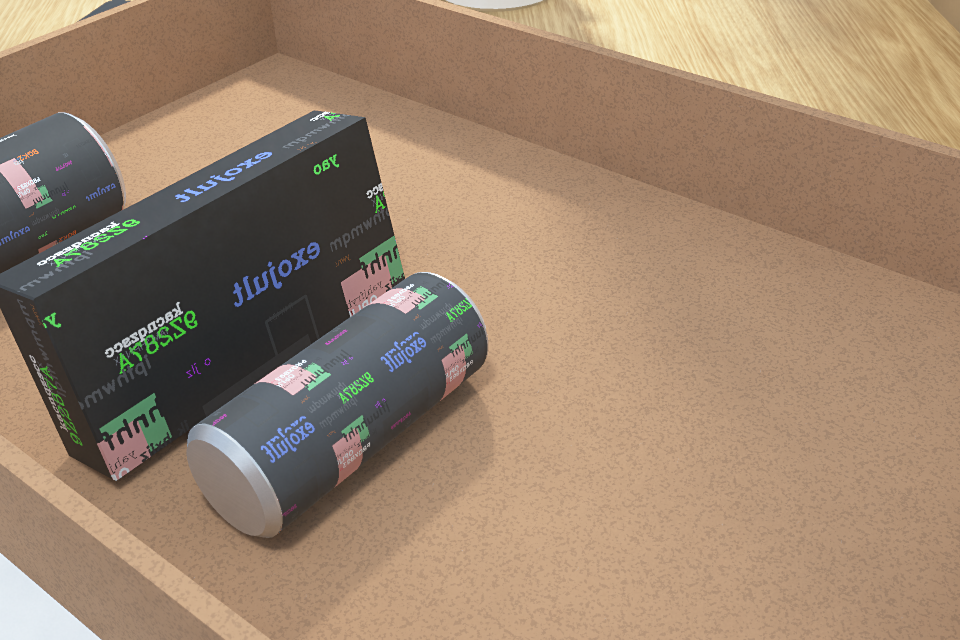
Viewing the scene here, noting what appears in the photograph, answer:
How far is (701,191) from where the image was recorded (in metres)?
0.626

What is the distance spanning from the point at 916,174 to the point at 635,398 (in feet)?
0.594

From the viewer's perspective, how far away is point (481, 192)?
64.7 cm

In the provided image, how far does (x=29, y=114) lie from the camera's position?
0.673m

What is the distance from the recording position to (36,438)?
492mm

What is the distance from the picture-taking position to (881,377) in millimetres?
507

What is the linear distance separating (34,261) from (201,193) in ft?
0.243

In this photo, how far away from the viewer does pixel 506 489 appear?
1.504ft

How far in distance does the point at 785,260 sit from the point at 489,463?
21.4 cm

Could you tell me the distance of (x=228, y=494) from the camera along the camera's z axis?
0.428 m

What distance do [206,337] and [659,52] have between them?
1.500 ft

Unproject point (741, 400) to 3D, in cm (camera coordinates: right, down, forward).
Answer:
(11.8, 3.6, 49.7)

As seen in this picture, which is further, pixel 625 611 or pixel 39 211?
pixel 39 211

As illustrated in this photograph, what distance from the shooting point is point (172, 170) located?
0.679m

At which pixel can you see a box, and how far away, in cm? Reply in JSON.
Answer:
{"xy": [202, 288], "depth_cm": 47.2}

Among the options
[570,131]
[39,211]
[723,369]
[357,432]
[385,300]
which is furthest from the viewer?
[570,131]

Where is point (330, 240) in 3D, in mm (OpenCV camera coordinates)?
(-71, -38, 523)

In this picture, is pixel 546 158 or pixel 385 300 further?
pixel 546 158
